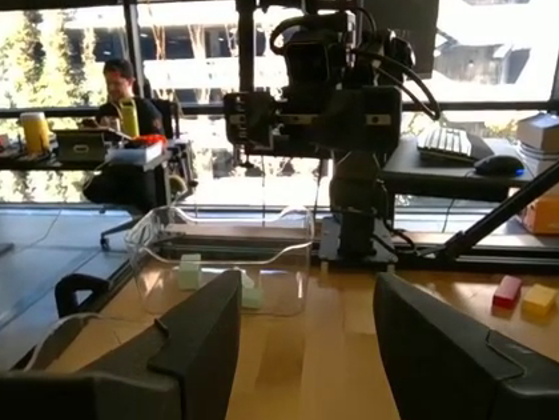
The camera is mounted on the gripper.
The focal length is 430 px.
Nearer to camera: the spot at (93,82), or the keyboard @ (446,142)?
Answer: keyboard @ (446,142)
